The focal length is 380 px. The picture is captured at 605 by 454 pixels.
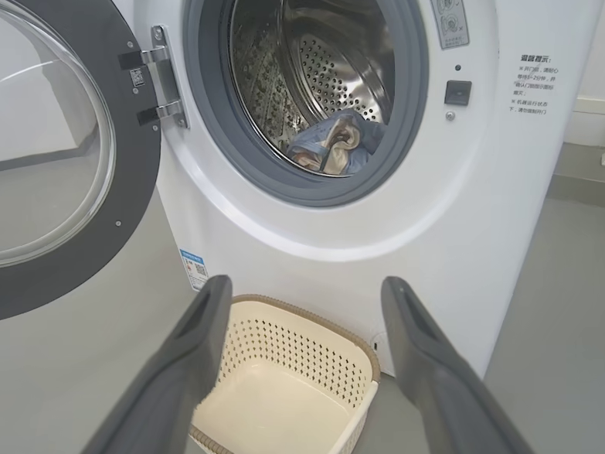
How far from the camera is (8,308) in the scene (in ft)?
1.53

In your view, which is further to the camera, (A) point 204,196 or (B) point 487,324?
(A) point 204,196

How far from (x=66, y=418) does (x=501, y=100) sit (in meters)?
0.77

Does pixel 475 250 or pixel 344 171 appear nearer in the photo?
pixel 475 250

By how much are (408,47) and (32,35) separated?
0.40 meters

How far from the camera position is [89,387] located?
2.171 ft

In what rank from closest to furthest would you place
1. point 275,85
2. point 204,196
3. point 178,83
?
point 178,83
point 204,196
point 275,85

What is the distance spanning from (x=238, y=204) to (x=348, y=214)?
20.0 cm

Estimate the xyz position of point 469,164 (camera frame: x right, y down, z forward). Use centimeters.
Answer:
(16.9, -6.3, 39.4)

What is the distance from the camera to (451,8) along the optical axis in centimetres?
34.6

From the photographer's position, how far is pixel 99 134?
499mm

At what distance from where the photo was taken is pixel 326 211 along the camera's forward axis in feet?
1.76

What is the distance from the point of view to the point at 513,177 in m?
0.37

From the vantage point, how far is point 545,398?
22.93 inches

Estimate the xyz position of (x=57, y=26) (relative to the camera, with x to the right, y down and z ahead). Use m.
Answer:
(-0.279, -0.228, 0.437)

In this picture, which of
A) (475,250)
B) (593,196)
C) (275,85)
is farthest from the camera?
(593,196)

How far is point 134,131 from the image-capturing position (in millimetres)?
537

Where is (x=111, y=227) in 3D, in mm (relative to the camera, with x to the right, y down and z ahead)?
(-276, 1, 542)

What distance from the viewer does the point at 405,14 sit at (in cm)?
36.7

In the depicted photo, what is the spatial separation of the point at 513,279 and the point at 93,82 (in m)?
0.55

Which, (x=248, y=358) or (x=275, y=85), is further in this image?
(x=275, y=85)

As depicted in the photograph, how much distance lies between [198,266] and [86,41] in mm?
428

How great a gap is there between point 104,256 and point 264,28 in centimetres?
52.6
